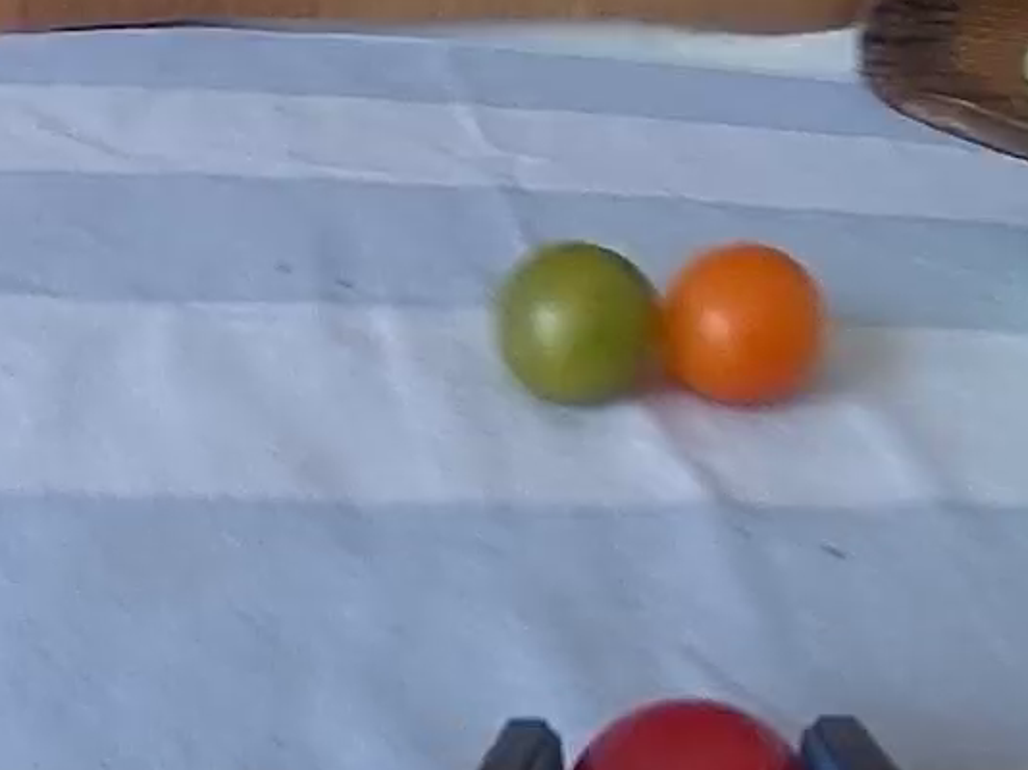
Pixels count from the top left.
Q1. Would pushing the green tomato at (x=574, y=308) away from the orange tomato at (x=745, y=318) send it rightward in this image?
A1. no

Q2. From the camera's view, which side of the green tomato at (x=574, y=308) faces away from the orange tomato at (x=745, y=318), left or right, so a sideways reach there won't hit the orange tomato at (x=745, y=318)?
A2. left

